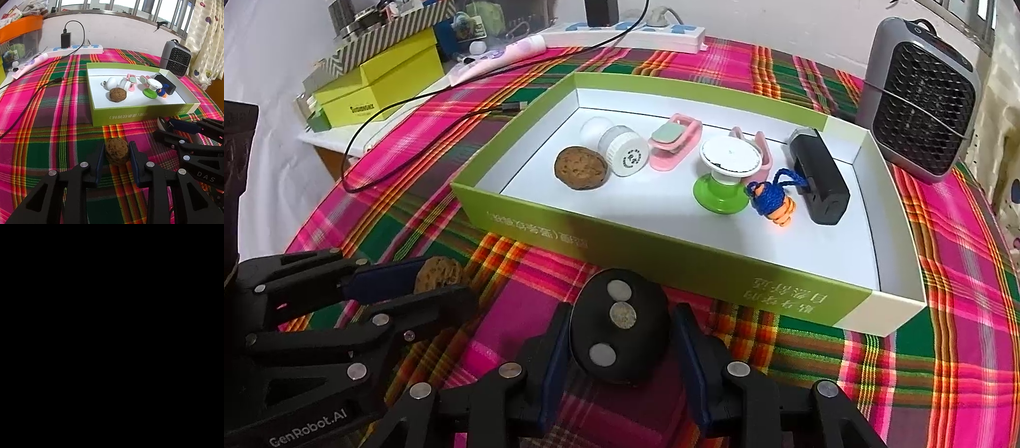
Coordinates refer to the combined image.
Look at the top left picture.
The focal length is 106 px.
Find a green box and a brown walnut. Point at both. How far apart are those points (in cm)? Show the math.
Green box: pixel (142, 115), depth ≈ 15.6 cm
Brown walnut: pixel (116, 152), depth ≈ 10.2 cm
Difference in the image plane ≈ 5.4 cm
Depth difference = 15.6 - 10.2 = 5.4 cm
Distance = sqrt(difference in the image plane^2 + depth difference^2) = sqrt(5.4^2 + 5.4^2) = 7.6 cm
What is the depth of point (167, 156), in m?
0.13
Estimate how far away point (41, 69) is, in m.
0.24
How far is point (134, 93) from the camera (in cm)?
21.2
